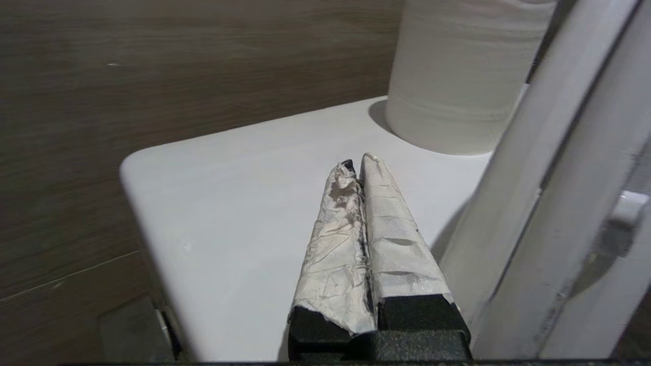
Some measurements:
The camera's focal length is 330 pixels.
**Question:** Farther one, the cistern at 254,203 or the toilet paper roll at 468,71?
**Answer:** The toilet paper roll is the more distant one.

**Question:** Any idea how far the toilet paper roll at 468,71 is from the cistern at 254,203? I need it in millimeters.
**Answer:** Looks like 158 mm.

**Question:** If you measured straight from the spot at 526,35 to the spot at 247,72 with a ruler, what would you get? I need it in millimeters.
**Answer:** I get 242 mm.

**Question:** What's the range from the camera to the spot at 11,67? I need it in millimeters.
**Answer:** Around 228 mm.

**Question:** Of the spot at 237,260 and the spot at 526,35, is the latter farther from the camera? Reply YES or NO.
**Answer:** YES

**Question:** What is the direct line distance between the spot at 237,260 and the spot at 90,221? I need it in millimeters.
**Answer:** Looks like 243 mm.

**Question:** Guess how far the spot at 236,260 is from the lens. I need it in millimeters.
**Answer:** That's 143 mm.

